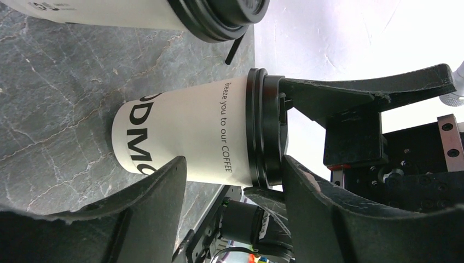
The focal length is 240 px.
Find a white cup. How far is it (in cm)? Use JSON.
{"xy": [192, 123], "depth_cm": 15.0}
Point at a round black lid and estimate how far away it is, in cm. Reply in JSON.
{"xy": [216, 19], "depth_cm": 8.2}
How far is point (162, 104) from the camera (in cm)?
16.6
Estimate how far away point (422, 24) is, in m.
0.441
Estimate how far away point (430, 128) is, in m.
0.172
